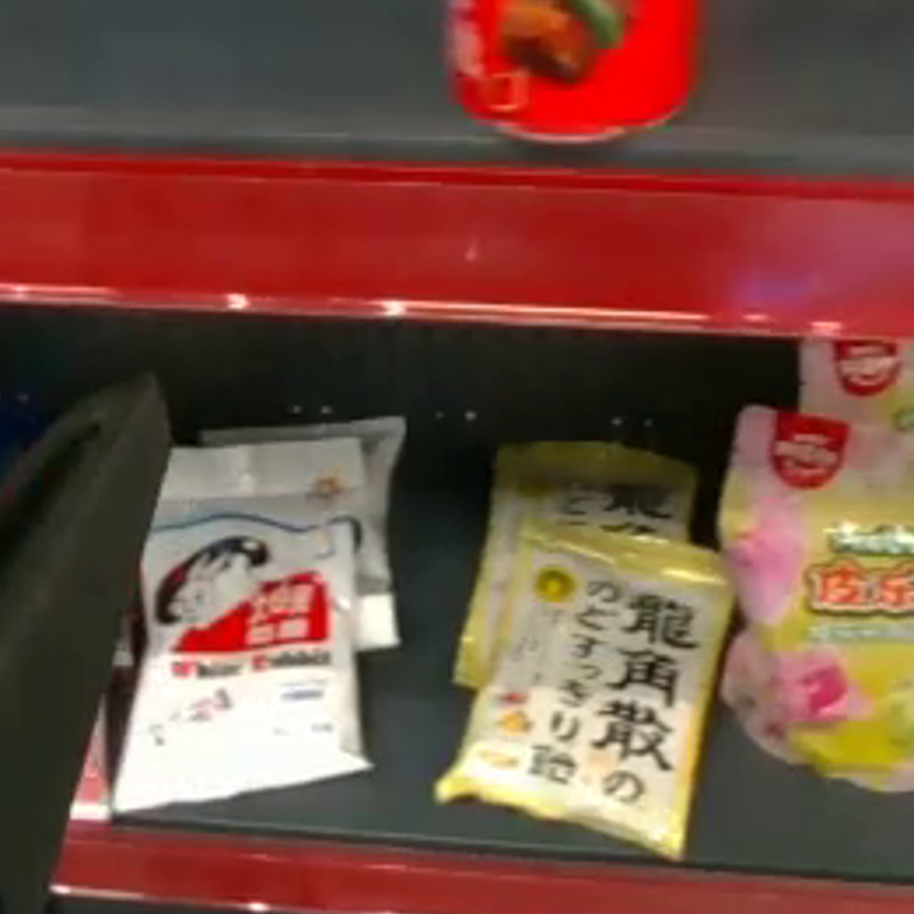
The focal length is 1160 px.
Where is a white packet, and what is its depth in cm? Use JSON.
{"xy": [243, 716], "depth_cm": 63.9}
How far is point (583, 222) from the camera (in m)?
0.30
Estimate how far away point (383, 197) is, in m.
0.30
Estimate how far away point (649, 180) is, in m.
0.29
